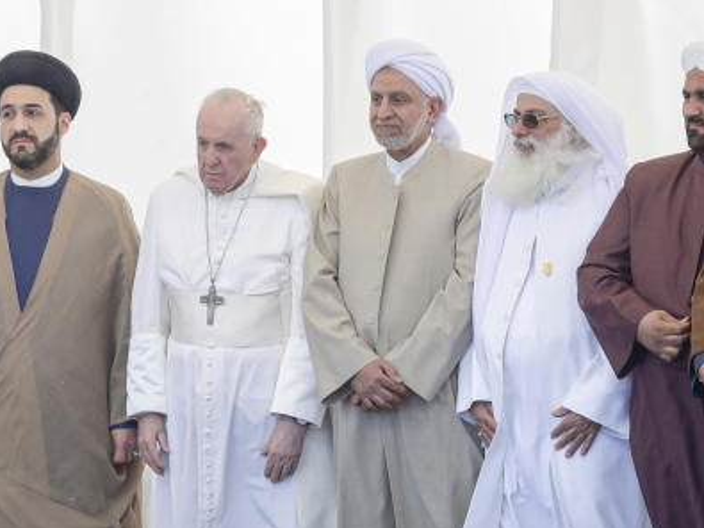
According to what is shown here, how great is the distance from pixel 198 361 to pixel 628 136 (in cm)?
341

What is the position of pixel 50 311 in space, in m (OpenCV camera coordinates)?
(-0.84, 0.13, 11.97)

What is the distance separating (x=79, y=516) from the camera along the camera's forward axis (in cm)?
1183

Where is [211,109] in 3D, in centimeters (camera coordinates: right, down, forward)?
(-39, -43, 1195)

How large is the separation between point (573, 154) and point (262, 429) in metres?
1.15

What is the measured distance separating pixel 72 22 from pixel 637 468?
563 cm

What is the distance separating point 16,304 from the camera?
11959mm

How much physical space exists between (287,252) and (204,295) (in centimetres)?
29

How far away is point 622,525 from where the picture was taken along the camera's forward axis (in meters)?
11.0

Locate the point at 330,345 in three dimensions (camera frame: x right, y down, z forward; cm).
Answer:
(-6, 22, 1143)

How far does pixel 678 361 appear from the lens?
1090 cm

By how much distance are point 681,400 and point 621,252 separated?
537mm

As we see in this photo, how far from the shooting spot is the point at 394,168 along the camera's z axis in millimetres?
11856

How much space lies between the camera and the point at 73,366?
11967 mm

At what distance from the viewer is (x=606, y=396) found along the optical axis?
11072 mm

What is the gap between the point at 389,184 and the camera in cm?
1180

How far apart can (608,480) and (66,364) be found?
1.72 meters

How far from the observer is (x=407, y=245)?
11.7 meters
